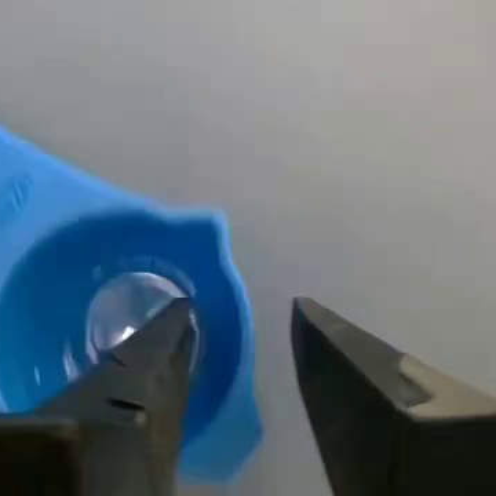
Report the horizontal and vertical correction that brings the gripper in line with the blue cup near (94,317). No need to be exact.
Left 37 millimeters, then up 5 millimeters.
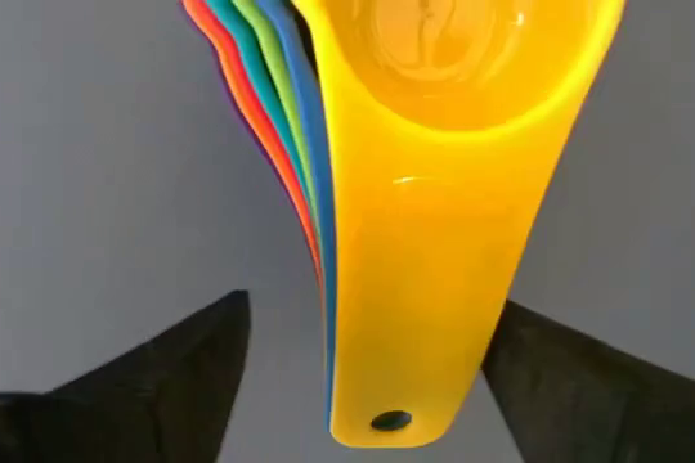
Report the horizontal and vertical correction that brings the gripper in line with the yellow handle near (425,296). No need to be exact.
Right 9 millimeters, then up 18 millimeters.
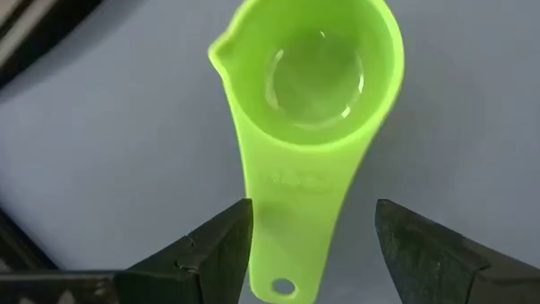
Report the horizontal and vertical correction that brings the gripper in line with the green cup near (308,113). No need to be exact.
Left 1 millimeter, then up 31 millimeters.
